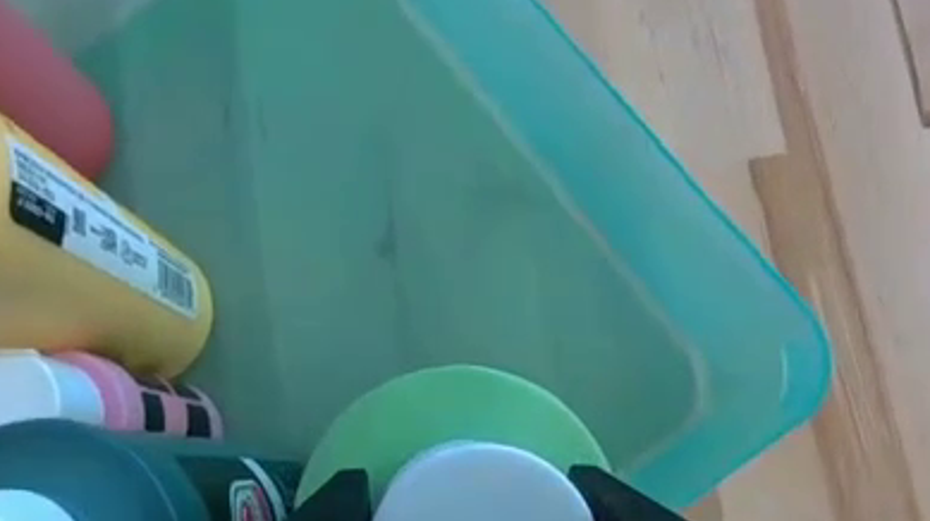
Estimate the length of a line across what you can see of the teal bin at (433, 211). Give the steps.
Real size ~ 15.9 cm
Edges: (208, 346), (564, 35)
Size in the image = sqrt((564 - 208)**2 + (346 - 35)**2) = 473 px
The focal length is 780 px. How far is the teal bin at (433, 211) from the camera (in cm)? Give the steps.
Distance from the camera = focal length * real size / size in the image = 780 * 15.9 / 473 = 26.2 cm
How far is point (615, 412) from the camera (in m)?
0.248
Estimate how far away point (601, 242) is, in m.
0.253
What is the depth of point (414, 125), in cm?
26.2
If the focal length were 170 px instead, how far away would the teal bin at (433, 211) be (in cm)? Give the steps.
Distance from the camera = focal length * real size / size in the image = 170 * 15.9 / 473 = 5.7 cm
